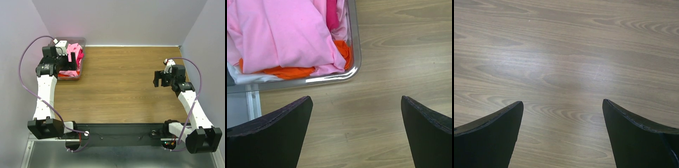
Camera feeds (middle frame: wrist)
The light pink shirt near (281, 24) is located 227 mm from the end effector's fingertips.
